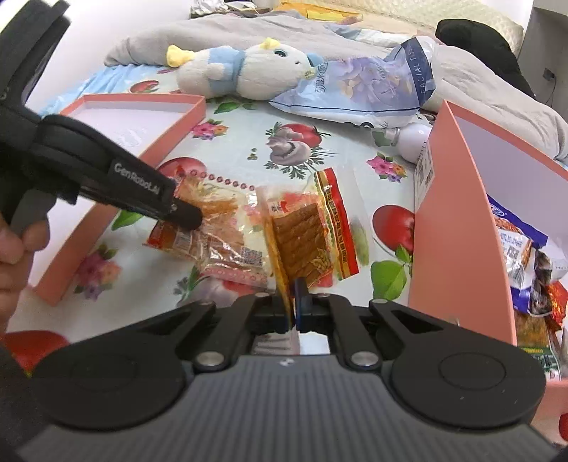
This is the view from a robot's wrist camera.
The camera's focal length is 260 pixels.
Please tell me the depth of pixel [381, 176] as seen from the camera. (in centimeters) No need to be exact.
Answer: Roughly 32 cm from the viewpoint.
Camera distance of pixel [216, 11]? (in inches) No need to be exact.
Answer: That's 50 in.
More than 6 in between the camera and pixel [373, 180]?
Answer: yes
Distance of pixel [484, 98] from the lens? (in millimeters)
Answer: The depth is 518 mm.
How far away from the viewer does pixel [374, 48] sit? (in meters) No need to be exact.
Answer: 0.61 m from the camera.
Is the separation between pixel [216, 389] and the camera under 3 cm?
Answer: no
